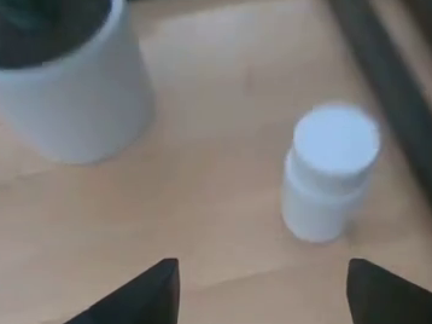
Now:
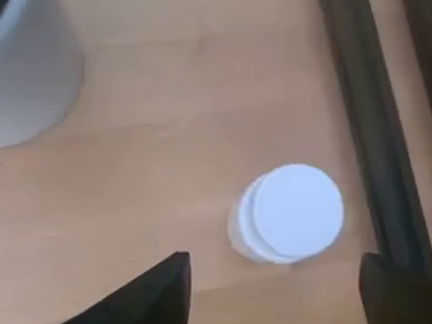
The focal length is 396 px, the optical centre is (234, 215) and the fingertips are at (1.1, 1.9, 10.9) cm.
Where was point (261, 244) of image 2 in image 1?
[304, 176]
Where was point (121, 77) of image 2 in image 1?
[182, 108]
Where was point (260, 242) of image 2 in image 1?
[303, 173]
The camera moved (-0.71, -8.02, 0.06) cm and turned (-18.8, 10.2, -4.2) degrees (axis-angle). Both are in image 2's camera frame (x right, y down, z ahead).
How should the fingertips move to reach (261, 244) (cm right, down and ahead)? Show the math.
Same point in image 1: (304, 176)
Lens distortion: small
With the camera's turn undone = (304, 176) rotated by (18.8, -10.2, 4.2) degrees = (243, 40)
Parallax in y = 40 - 244 = -204 px
Pixels from centre = 40 - 215 = -175 px
Depth = (focal length * move down - pixels from centre * move ahead) / parallax = (396 * (-8.02) - (-175) * 0.06) / (-204) = (-3175.92 - (-10.5)) / (-204) = -3165.42 / (-204) = 15.5 cm
Right of the camera = (x - centre x) * depth / focal length = (261 - 234) * 15.5 / 396 = 1.1 cm
Down from the camera = (y - centre y) * depth / focal length = (244 - 215) * 15.5 / 396 = 1.1 cm
Offset = (right, down, depth) - fingertips = (1.1, 1.1, 15.5) - (1.1, 1.9, 10.9) = (0.0, -0.8, 4.6) cm
Is that point where the fingertips would close? no
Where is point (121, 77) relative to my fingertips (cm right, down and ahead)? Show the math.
Same point in image 1: (182, 108)
Lens distortion: small
With the camera's turn undone = (182, 108) rotated by (18.8, -10.2, 4.2) degrees = (107, -68)
Parallax in y = -68 - 77 = -145 px
Pixels from centre = -68 - 215 = -283 px
Depth = (focal length * move down - pixels from centre * move ahead) / parallax = (396 * (-8.02) - (-283) * 0.06) / (-145) = (-3175.92 - (-16.98)) / (-145) = -3158.94 / (-145) = 21.8 cm
Right of the camera = (x - centre x) * depth / focal length = (121 - 234) * 21.8 / 396 = -6.2 cm
Down from the camera = (y - centre y) * depth / focal length = (77 - 215) * 21.8 / 396 = -7.6 cm
Offset = (right, down, depth) - fingertips = (-6.2, -7.6, 21.8) - (1.1, 1.9, 10.9) = (-7.3, -9.5, 10.9) cm
Is that point where the fingertips would close? no
